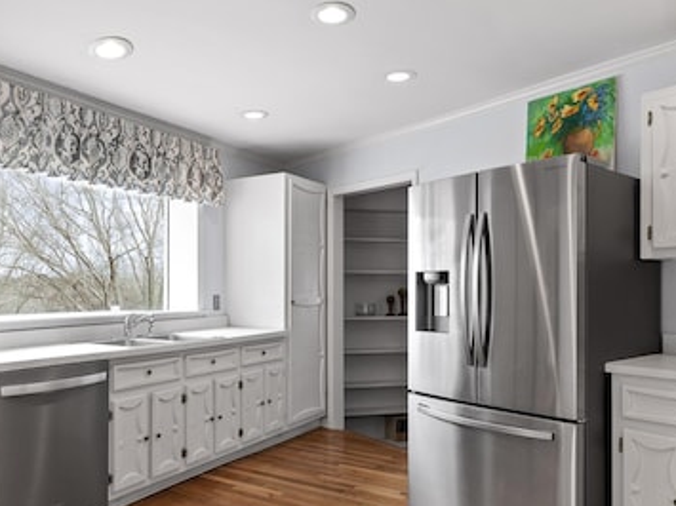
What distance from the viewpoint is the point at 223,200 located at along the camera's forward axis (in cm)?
482

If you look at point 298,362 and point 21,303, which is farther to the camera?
point 298,362

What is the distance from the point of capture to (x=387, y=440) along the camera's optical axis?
5.20 meters

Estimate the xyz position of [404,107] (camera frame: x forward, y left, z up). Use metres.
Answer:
(4.15, -0.45, 1.02)

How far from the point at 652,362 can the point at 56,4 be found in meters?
3.15

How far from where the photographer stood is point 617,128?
11.2ft

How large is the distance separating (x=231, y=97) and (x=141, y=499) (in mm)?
2612

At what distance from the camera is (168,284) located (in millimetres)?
4541

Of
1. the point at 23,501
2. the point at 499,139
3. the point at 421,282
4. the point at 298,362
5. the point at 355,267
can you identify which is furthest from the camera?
the point at 355,267

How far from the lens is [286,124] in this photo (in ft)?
14.6

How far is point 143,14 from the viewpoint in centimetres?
262

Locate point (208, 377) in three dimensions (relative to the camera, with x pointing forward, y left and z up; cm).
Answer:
(386, 90, -86)

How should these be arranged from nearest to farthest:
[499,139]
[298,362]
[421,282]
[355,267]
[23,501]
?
[23,501]
[421,282]
[499,139]
[298,362]
[355,267]

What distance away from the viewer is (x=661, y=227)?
286cm

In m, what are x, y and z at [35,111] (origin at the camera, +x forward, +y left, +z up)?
(3.26, 1.77, 0.82)

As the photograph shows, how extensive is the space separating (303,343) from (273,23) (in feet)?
9.34

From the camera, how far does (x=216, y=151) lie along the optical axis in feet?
15.6

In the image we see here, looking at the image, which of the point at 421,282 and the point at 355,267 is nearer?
the point at 421,282

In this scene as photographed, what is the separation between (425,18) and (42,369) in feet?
8.24

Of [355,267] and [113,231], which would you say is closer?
[113,231]

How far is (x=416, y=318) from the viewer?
10.6ft

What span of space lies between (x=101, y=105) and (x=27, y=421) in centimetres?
214

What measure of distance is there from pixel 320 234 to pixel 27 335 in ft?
8.62
